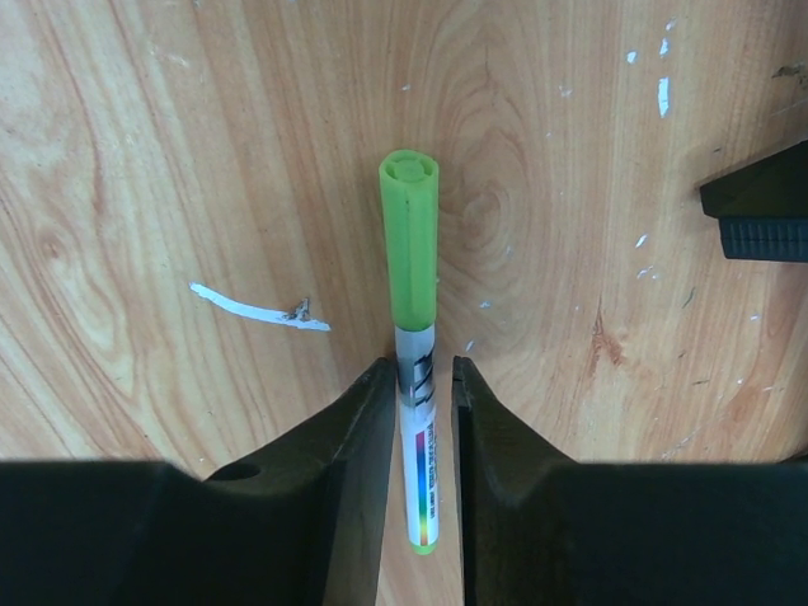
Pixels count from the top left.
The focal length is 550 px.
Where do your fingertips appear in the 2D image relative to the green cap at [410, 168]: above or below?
below
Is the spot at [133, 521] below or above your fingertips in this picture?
below
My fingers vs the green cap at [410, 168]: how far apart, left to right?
0.1 cm left
